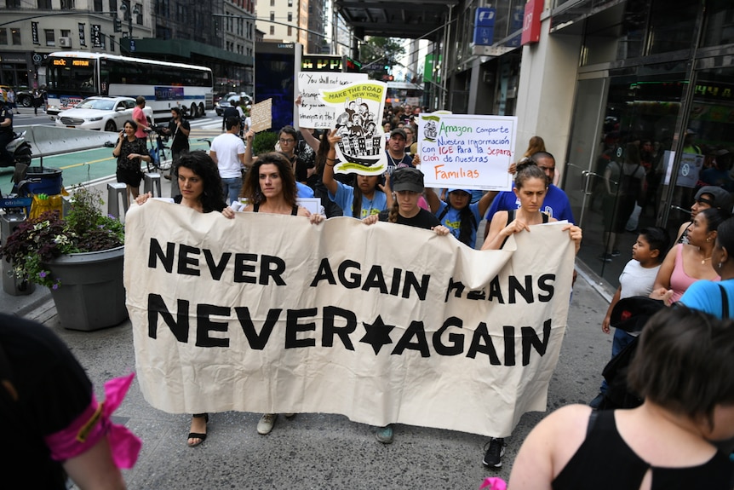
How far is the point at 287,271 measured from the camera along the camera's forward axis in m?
3.43

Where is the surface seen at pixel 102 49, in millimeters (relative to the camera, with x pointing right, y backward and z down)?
(-25932, -53344, -19209)

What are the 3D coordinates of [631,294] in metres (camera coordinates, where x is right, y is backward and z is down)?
(1.94, -4.00, 0.36)

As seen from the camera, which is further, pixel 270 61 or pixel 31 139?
pixel 270 61

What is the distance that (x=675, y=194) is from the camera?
19.4ft

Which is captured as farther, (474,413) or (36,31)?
(36,31)

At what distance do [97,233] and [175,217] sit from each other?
6.93ft

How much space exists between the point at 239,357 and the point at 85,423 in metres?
2.19

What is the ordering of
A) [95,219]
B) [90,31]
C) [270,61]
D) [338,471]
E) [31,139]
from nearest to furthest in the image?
[338,471] → [95,219] → [31,139] → [270,61] → [90,31]

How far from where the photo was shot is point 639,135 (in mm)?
6941

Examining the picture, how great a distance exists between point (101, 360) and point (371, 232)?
2677 mm

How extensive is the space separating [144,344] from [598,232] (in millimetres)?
6612

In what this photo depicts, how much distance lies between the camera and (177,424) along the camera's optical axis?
3.69 meters

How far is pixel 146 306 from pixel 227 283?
52cm

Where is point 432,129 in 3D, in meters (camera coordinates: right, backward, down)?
(0.59, -4.89, -1.03)

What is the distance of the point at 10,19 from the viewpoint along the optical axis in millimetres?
52031

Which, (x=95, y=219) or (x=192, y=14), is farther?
(x=192, y=14)

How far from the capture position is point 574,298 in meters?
6.57

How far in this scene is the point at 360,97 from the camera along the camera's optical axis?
5.11 metres

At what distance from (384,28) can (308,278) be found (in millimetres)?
34224

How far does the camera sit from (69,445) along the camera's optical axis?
1272 millimetres

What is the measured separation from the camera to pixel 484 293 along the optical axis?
3420mm

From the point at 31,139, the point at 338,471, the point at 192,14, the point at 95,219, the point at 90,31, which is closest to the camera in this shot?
the point at 338,471
